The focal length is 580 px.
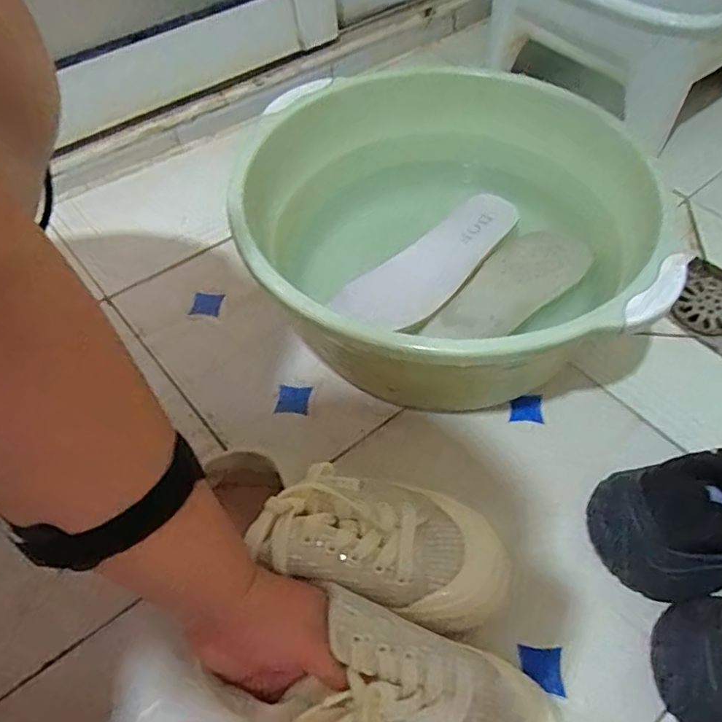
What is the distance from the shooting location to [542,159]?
23.15 inches

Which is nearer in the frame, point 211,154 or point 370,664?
point 370,664

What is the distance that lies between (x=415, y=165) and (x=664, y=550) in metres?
0.473

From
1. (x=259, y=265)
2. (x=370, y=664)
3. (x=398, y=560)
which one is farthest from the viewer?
(x=259, y=265)

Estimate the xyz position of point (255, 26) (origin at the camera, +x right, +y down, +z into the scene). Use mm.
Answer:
(-130, -426, 771)

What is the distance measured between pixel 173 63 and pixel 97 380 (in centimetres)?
62.4

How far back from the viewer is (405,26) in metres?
0.894

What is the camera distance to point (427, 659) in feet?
1.139

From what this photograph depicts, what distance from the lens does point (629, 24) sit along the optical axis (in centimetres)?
62.7

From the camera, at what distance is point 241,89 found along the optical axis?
2.601 feet

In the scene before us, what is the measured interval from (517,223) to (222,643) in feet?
1.479

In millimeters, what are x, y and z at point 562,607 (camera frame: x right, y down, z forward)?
(151, 185, 415)

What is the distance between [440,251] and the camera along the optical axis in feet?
1.828

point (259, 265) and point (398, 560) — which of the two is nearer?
point (398, 560)

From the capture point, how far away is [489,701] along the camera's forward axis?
0.336 metres

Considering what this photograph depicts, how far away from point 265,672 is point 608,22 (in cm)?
73.1

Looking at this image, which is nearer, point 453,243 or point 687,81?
point 453,243

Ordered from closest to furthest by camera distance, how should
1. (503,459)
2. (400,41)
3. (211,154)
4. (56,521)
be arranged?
(56,521) → (503,459) → (211,154) → (400,41)

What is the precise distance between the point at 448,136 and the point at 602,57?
24.4cm

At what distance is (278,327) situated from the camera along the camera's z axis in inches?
23.44

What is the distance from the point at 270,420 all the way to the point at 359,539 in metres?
0.182

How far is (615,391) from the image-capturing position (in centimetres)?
52.8

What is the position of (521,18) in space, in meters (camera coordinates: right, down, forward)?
(0.215, -0.451, 0.758)
